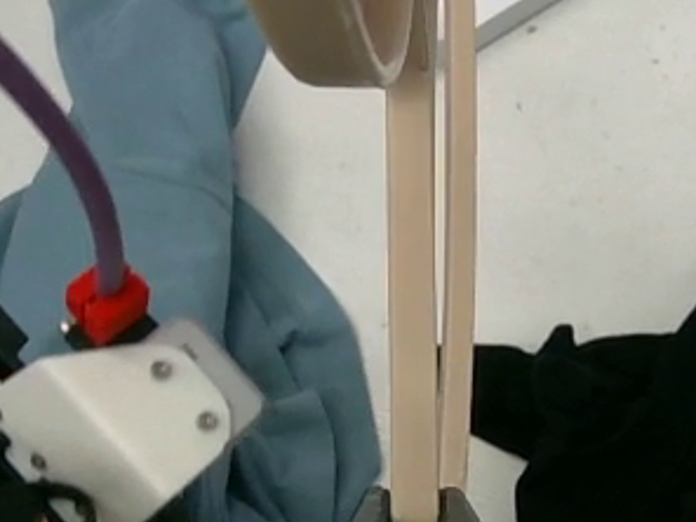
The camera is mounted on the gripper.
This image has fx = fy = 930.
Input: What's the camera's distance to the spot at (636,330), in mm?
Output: 429
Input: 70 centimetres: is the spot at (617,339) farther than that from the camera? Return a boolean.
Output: false
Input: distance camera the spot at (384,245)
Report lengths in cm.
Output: 49.4
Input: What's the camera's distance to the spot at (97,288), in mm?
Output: 256
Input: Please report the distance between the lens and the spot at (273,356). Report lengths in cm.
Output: 47.6
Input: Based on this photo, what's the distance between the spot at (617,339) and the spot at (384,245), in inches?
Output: 5.4
